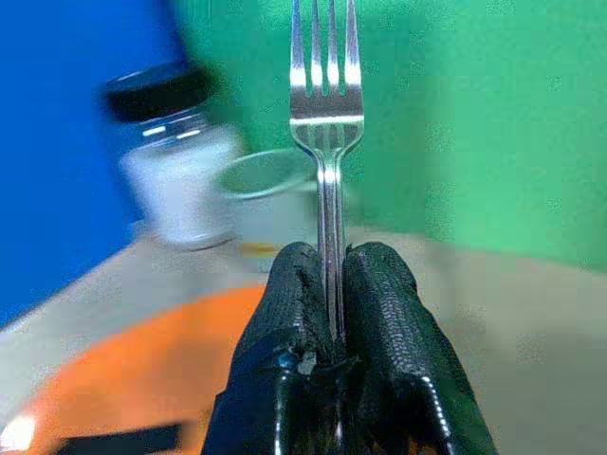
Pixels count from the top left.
Give the pixel coordinates of the fork.
(326, 103)
Where along the depth axis is the surface at (206, 160), counting from the camera in cm? Number only.
35
